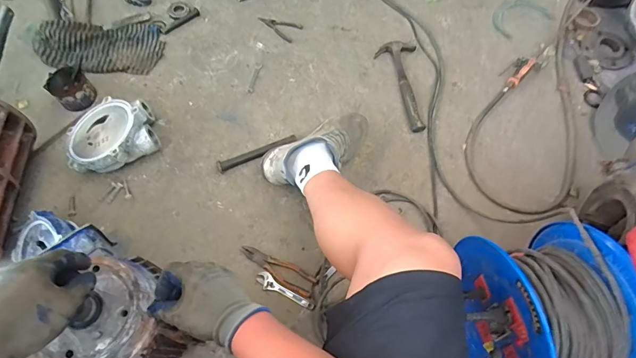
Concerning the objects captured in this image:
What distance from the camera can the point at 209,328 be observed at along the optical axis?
0.451 m

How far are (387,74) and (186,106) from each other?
1.978 feet

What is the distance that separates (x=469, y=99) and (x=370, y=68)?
0.306 m

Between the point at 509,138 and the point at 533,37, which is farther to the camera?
the point at 533,37

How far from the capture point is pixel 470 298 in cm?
70.7

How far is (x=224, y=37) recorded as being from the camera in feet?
3.999

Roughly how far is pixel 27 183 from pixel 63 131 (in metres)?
0.176

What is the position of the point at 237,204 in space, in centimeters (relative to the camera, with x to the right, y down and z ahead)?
(-20.6, 6.6, 95.0)

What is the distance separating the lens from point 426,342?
0.425 meters

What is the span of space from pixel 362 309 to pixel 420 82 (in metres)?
0.852

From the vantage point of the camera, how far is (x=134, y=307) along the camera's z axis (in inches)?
19.02

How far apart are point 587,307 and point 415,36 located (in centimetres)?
92.0

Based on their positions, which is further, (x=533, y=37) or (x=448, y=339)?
(x=533, y=37)

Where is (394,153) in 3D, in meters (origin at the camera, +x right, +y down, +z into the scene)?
(0.209, -0.070, 1.037)

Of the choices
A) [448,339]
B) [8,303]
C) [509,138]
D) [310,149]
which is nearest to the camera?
[8,303]

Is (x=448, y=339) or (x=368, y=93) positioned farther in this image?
(x=368, y=93)

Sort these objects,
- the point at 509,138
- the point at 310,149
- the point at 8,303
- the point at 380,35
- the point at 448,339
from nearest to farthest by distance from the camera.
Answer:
the point at 8,303 → the point at 448,339 → the point at 310,149 → the point at 509,138 → the point at 380,35

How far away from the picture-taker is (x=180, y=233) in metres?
0.915

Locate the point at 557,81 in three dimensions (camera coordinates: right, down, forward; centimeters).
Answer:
(71.5, -29.0, 116.2)

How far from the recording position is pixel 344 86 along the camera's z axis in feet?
3.716

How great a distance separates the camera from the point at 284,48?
119.5 centimetres

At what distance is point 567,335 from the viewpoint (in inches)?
22.70

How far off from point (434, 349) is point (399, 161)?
652mm
